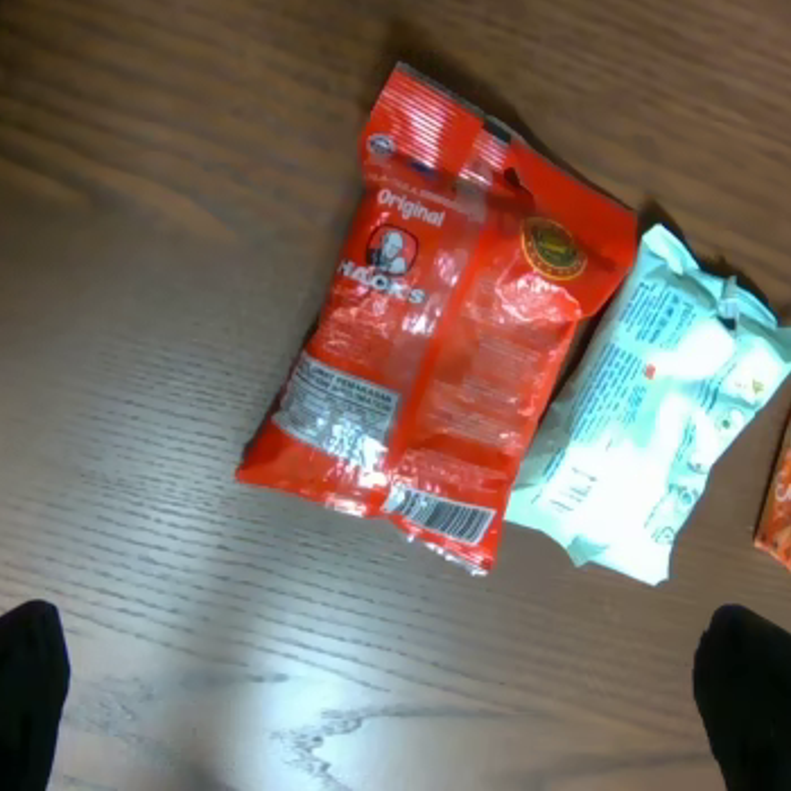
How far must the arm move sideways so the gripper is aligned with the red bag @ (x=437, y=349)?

2.3 centimetres to the right

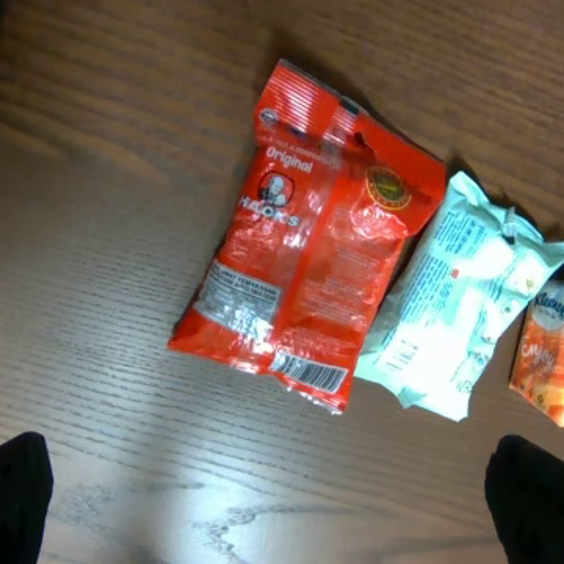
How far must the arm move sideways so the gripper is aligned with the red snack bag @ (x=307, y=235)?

2.3 centimetres to the right

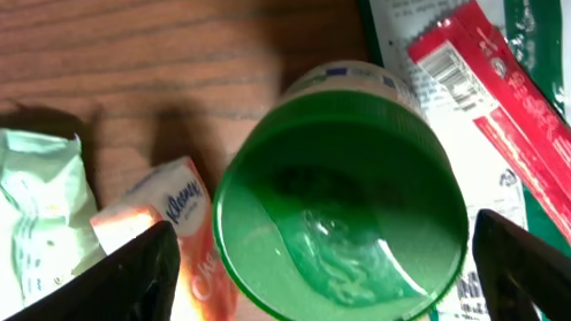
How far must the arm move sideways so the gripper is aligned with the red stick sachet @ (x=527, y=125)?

8.5 centimetres to the right

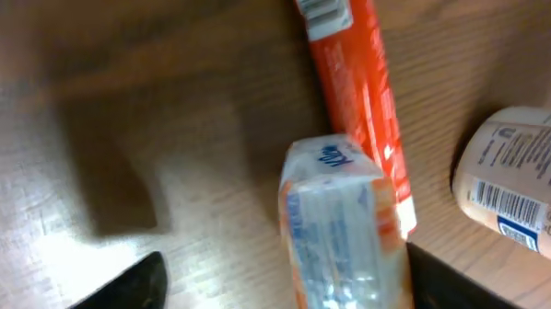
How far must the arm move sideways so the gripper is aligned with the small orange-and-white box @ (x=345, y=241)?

1.7 centimetres to the right

